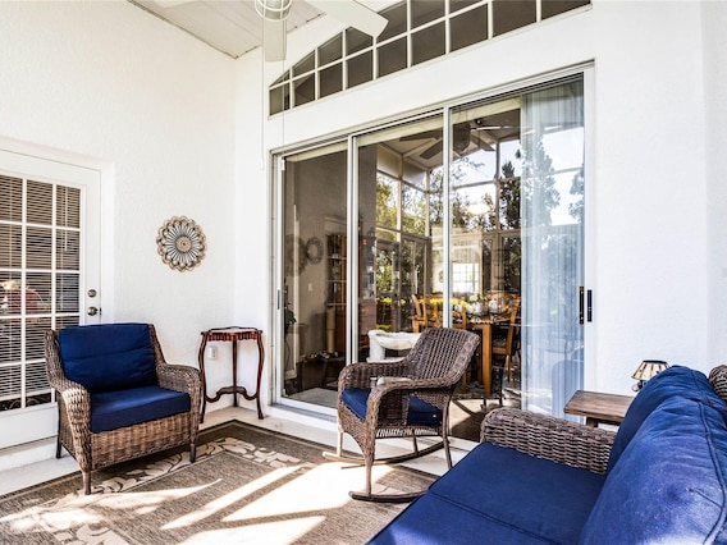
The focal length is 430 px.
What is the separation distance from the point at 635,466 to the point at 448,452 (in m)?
1.81

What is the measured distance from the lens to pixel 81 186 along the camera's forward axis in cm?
333

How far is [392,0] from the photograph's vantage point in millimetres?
3380

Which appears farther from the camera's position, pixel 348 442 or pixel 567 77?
pixel 348 442

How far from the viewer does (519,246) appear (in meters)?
2.87

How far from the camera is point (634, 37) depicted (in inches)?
94.0

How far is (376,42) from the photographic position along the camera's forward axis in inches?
137

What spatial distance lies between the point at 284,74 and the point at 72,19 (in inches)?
66.7

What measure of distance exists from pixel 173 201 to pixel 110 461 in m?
2.21

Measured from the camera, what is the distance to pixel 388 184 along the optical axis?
355 centimetres

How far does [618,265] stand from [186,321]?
11.4ft

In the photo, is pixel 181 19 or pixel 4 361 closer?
pixel 4 361

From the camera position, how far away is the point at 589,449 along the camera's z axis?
1.67 meters

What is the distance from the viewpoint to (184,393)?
291 centimetres

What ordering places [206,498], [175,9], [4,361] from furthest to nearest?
[175,9] → [4,361] → [206,498]

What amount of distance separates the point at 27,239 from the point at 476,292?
10.7 ft

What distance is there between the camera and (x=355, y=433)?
2.60 metres

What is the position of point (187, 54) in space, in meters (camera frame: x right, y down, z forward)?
(-1.64, -2.03, 3.94)

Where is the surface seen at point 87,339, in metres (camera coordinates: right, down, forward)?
(-1.91, 0.47, 2.92)

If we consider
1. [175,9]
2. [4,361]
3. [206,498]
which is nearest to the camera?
[206,498]

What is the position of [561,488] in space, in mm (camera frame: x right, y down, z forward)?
(690, 753, 1492)

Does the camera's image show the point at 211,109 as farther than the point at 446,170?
Yes

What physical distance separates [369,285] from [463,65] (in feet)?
5.98
